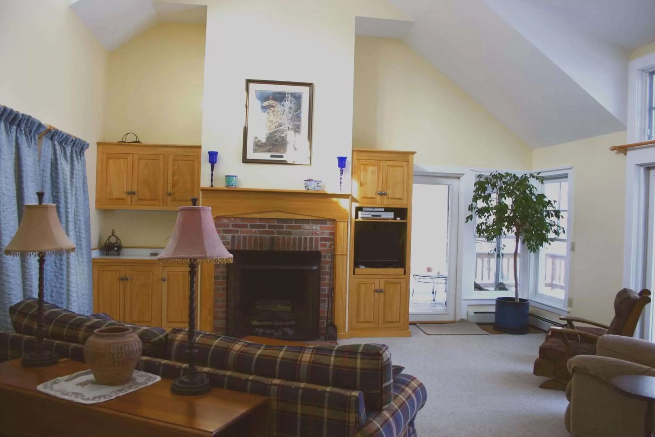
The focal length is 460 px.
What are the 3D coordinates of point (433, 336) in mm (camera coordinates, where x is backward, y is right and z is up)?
(-5457, 1264, -1399)

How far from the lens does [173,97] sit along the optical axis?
5633mm

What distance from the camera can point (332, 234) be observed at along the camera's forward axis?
5.19 m

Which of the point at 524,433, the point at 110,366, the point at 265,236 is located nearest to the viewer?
the point at 110,366

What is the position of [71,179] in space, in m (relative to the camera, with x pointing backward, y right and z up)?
(-4.28, -2.38, 0.36)

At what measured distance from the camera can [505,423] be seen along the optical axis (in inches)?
127

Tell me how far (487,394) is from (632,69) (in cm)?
360

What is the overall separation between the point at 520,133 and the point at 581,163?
3.49 feet

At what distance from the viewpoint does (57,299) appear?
12.7 feet

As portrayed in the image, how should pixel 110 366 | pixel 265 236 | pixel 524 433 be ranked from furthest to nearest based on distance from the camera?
pixel 265 236 → pixel 524 433 → pixel 110 366

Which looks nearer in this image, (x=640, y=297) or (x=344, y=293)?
(x=640, y=297)

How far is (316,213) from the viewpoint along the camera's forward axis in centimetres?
512

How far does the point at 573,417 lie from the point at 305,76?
409cm

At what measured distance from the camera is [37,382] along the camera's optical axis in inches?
76.2

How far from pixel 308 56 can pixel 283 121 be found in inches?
31.7

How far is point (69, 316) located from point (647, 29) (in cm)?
536

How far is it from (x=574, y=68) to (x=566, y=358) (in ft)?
9.45

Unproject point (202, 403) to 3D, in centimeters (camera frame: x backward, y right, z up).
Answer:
(-175, -47, -70)

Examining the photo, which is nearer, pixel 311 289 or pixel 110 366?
pixel 110 366

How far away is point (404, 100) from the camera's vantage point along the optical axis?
606cm

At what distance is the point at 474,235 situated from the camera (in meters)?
6.17

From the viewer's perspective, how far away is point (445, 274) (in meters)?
6.22
